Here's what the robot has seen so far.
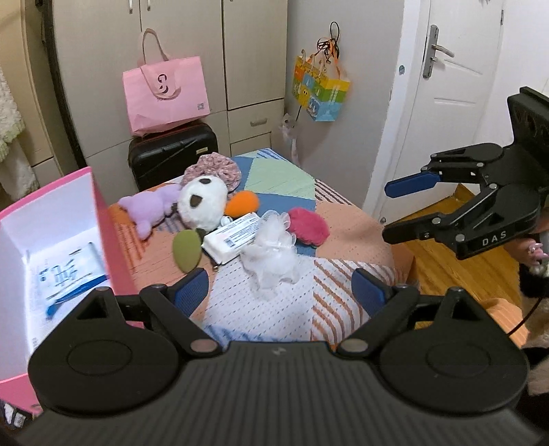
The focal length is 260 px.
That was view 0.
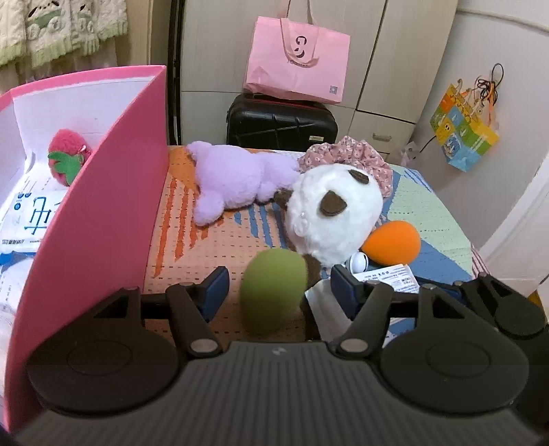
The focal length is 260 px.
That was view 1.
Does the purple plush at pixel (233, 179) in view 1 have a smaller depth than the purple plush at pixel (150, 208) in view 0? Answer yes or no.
yes
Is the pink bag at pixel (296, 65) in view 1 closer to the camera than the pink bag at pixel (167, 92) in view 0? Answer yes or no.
yes
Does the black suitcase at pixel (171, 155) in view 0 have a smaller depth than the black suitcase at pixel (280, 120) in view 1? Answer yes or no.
no
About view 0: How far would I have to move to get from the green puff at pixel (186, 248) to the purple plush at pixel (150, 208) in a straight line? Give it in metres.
0.103
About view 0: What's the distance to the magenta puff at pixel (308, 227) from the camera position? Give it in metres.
0.322
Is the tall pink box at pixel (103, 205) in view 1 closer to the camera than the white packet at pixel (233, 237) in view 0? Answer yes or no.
yes
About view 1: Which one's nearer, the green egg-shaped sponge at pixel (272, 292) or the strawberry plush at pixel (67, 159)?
green egg-shaped sponge
